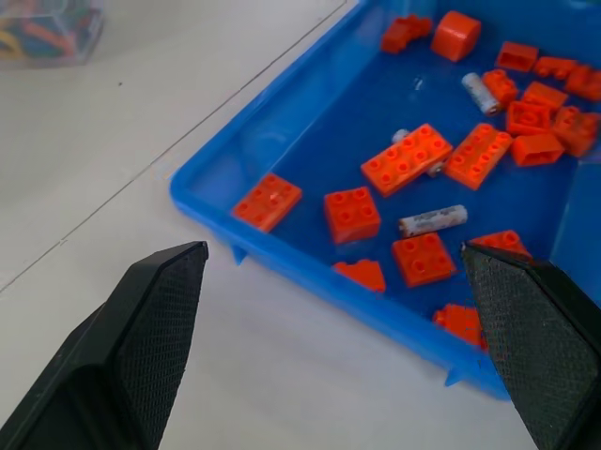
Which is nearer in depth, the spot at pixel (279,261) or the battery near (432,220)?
spot at pixel (279,261)
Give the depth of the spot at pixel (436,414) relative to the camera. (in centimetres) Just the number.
19.7
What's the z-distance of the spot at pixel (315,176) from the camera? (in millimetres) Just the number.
281
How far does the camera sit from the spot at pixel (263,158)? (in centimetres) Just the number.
27.1
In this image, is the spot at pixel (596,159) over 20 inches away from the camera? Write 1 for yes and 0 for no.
0
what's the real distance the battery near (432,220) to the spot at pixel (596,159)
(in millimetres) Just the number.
133
